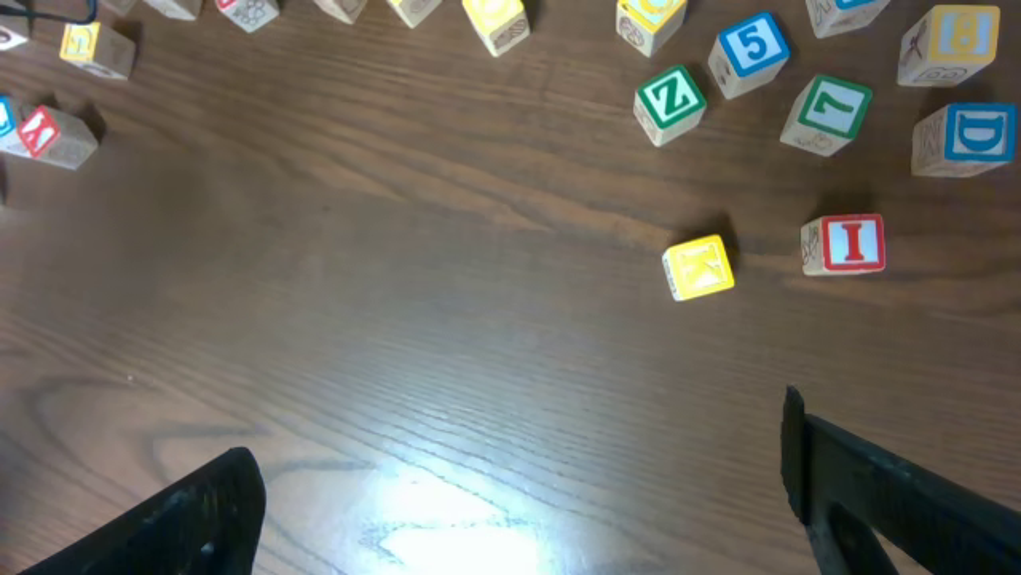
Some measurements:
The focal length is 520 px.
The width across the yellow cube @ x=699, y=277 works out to 3.3 centimeters.
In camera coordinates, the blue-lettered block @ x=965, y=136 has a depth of 26.5 centimeters.
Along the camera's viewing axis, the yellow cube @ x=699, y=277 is 28.7 centimeters out.
